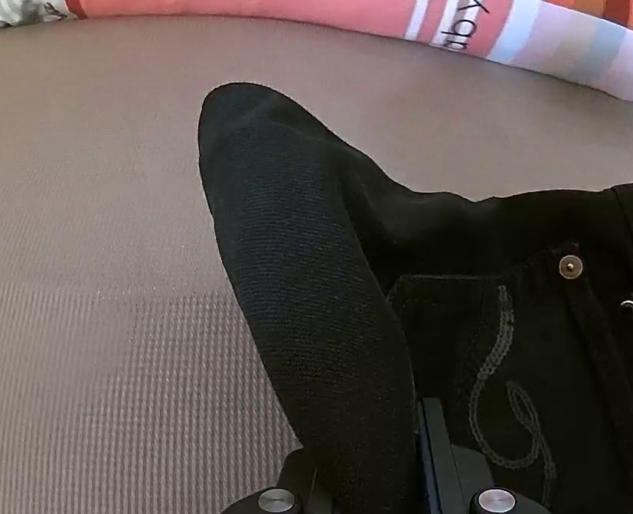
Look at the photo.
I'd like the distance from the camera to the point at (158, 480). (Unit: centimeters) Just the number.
16.3
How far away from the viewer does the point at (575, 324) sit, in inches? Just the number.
6.3
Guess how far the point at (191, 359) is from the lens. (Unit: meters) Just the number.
0.193
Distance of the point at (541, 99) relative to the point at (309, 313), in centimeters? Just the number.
35.2
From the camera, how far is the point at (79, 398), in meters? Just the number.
0.177
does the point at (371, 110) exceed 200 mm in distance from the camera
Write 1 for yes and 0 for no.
1
